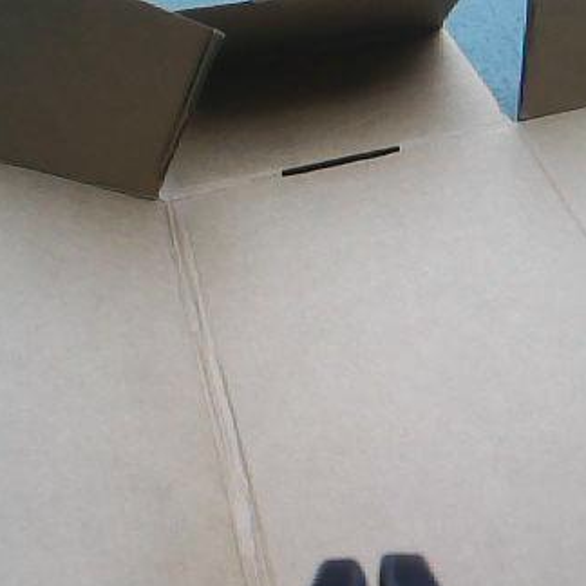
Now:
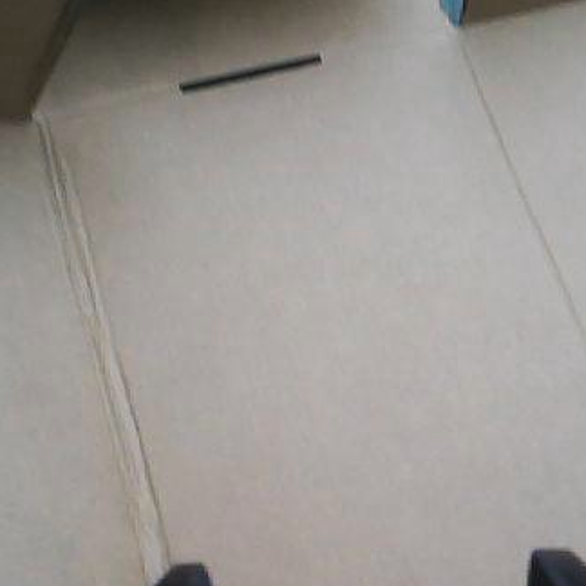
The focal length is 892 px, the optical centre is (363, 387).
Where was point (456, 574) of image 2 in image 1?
[546, 535]
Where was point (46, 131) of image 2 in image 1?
[169, 205]
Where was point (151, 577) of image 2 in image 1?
[239, 530]
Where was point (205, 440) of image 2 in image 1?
[295, 424]
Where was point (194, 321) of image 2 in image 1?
[288, 333]
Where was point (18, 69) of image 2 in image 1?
[150, 147]
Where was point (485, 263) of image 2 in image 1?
[555, 282]
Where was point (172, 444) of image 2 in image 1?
[265, 428]
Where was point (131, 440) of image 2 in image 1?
[227, 425]
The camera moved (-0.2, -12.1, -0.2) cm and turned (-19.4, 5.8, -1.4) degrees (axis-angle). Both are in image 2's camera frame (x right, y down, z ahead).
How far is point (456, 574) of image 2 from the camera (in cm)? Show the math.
Match in image 1: (546, 535)
Lens distortion: small
With the camera's turn undone = (546, 535) rotated by (19.4, -5.8, 1.4) degrees = (453, 233)
Disparity in y = 233 - 574 = -341 px
Pixels from centre = 233 - 387 = -154 px
Depth = (focal length × move down - pixels from centre × move ahead) / disparity = (892 × (-12.1) - (-154) × (-0.2)) / (-341) = (-10793.2 - 30.8) / (-341) = -10824 / (-341) = 31.7 cm
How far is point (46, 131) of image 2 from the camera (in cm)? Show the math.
Match in image 1: (169, 205)
Lens distortion: small
With the camera's turn undone = (169, 205) rotated by (19.4, -5.8, 1.4) degrees = (44, -167)
Disparity in y = -167 - 131 = -298 px
Pixels from centre = -167 - 387 = -554 px
Depth = (focal length × move down - pixels from centre × move ahead) / disparity = (892 × (-12.1) - (-554) × (-0.2)) / (-298) = (-10793.2 - 110.8) / (-298) = -10904 / (-298) = 36.6 cm
